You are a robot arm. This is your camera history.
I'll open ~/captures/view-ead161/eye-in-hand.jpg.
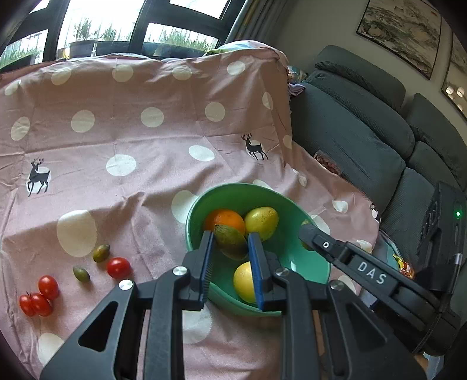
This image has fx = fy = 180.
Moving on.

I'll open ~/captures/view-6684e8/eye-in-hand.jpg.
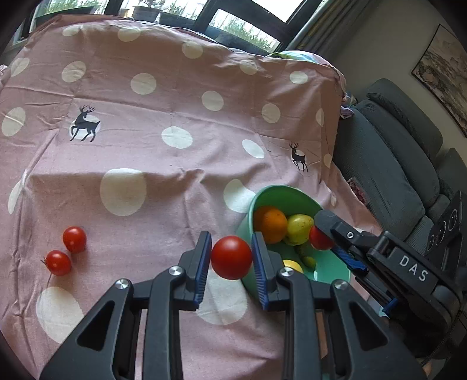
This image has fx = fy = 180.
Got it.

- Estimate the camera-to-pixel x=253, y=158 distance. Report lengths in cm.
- ~41.7 centimetres
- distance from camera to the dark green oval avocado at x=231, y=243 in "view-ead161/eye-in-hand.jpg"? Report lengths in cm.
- ~11.9 centimetres
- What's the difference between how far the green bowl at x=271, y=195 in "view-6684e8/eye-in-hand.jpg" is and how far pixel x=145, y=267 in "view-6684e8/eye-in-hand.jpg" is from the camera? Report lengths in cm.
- ~9.1 centimetres
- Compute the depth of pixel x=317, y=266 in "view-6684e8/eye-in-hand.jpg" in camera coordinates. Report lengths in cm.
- ~27.7 centimetres
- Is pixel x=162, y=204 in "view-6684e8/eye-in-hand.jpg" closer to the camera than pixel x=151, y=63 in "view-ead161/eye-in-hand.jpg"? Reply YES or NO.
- YES
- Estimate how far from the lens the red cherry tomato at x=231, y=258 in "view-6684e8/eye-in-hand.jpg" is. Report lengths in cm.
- ~10.5 centimetres
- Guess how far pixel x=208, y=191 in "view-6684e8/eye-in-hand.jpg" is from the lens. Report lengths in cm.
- ~26.1 centimetres
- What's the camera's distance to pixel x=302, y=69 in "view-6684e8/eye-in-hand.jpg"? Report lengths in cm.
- ~51.8 centimetres
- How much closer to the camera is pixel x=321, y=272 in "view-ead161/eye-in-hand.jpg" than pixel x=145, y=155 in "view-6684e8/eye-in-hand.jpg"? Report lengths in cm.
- 6.8 centimetres
